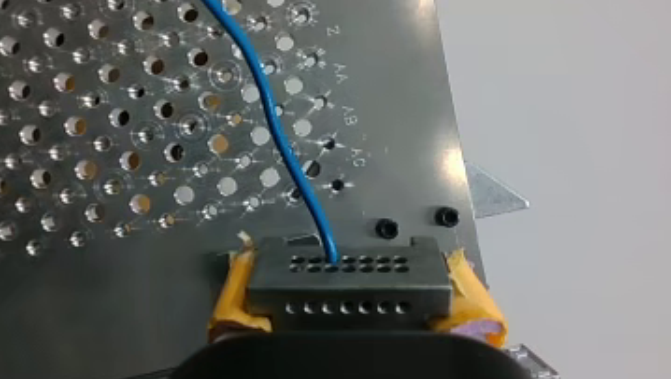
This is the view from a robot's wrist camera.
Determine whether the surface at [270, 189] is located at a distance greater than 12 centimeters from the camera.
yes

